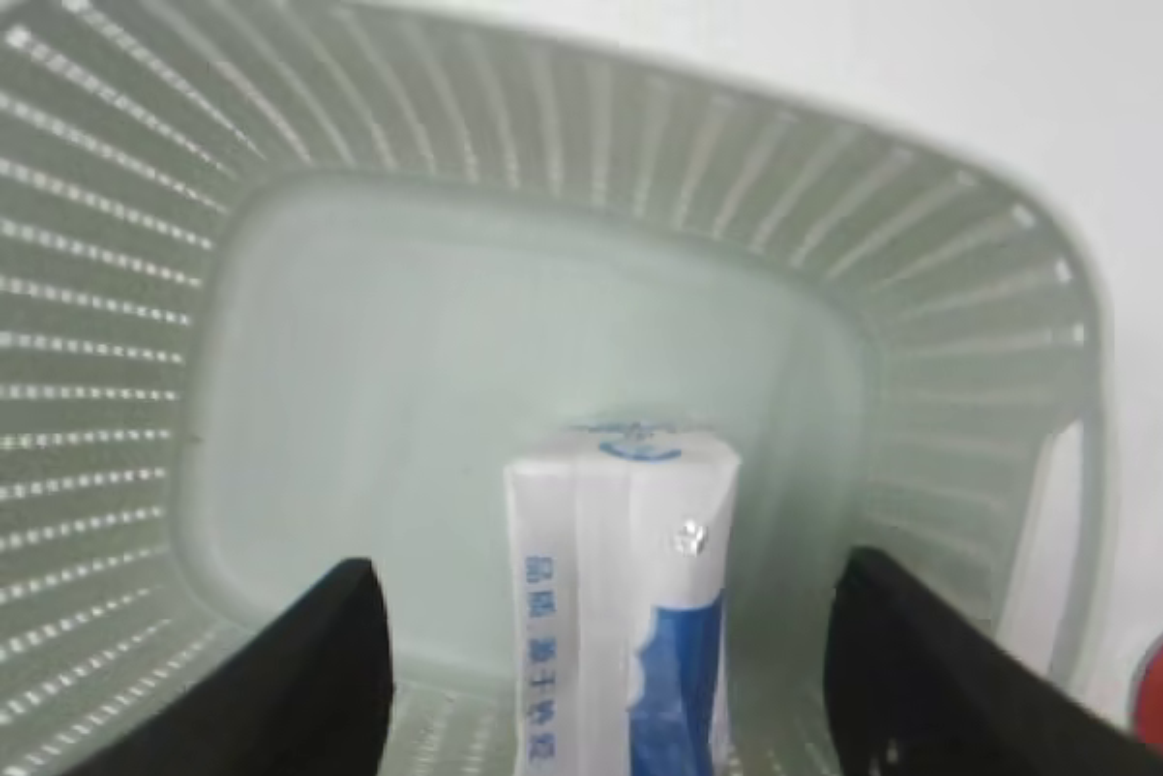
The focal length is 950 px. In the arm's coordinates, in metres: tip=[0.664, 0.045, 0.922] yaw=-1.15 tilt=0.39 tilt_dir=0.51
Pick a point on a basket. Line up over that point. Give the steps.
Basket: at (349, 368)
Going straight down, the gripper lands at: (617, 587)
Offset right in the image ≈ -0.071 m
Offset up in the image ≈ 0.037 m
Image right, in the arm's axes = (cos(yaw), sin(yaw)) = (cos(-1.15), sin(-1.15)) = (0.408, -0.913)
Image up, in the arm's axes = (-sin(yaw), cos(yaw)) = (0.913, 0.408)
Move = offset right × image right + offset up × image up = -0.071 × (0.408, -0.913) + 0.037 × (0.913, 0.408) = (0.005, 0.080) m
Target = tip + move = (0.664, 0.045) + (0.005, 0.080) = (0.669, 0.125) m
Length of the move = √(0.005² + 0.080²) = 0.080 m
Already lined up (within 0.02 m)? 0.080 ≥ 0.02, so no
